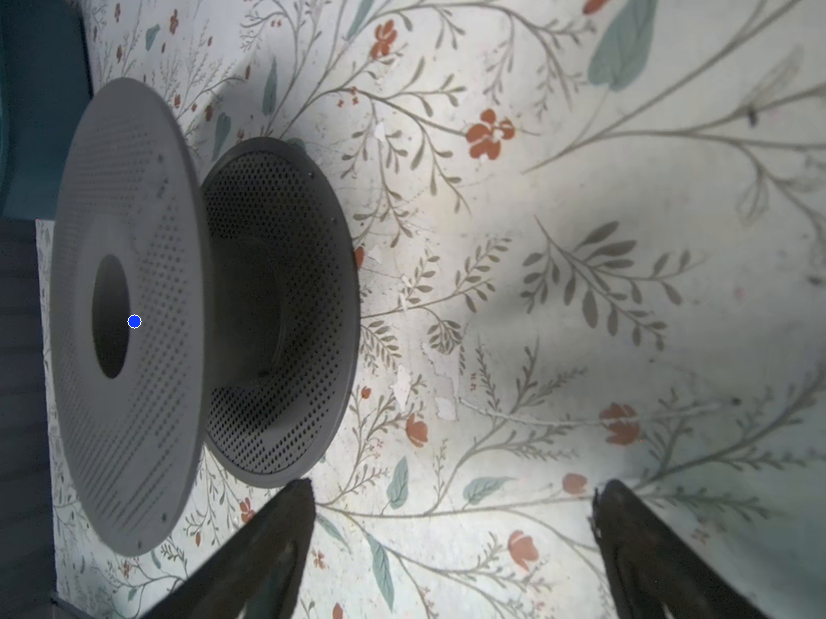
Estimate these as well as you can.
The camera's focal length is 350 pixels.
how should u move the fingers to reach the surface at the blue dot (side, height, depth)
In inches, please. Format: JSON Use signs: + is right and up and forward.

{"right_in": -5.2, "up_in": 0.6, "forward_in": 2.5}

